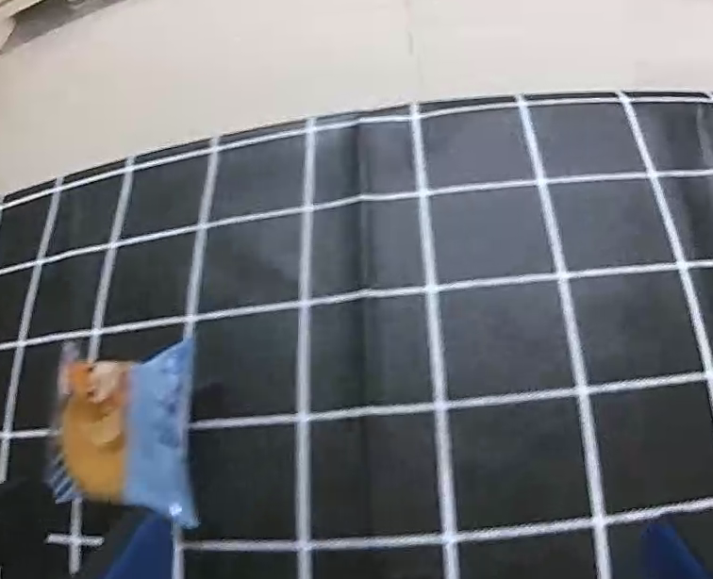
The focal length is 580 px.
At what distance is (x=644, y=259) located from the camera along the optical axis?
210 mm

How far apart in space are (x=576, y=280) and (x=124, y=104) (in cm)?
104.1

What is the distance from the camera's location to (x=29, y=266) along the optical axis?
0.28 metres

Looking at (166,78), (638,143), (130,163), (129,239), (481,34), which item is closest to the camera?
(638,143)

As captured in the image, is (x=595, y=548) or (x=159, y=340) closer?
(x=595, y=548)

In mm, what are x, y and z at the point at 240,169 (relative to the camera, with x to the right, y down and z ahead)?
(-57, -59, 274)

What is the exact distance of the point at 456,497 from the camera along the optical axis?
7.24 inches

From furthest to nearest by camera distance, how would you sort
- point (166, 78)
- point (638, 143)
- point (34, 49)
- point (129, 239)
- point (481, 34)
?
point (34, 49) → point (166, 78) → point (481, 34) → point (129, 239) → point (638, 143)

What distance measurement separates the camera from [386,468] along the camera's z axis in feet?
0.64

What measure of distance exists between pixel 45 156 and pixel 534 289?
109.9cm

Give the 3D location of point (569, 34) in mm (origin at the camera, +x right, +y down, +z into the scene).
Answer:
(355, -451, 886)

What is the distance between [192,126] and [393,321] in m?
0.84

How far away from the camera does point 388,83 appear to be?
89.9 cm

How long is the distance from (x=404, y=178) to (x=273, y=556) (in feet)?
0.54

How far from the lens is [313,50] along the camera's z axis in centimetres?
97.5

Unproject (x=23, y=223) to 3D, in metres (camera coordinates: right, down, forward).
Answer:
(-0.194, -0.042, 0.296)

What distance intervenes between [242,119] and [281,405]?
31.62 inches

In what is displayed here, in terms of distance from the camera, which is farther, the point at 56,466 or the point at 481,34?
the point at 481,34

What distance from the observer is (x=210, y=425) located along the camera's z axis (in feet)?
0.70

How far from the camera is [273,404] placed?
21.4cm

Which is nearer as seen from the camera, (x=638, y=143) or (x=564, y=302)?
(x=564, y=302)

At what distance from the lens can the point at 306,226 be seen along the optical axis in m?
0.25

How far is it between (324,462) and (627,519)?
0.354 feet
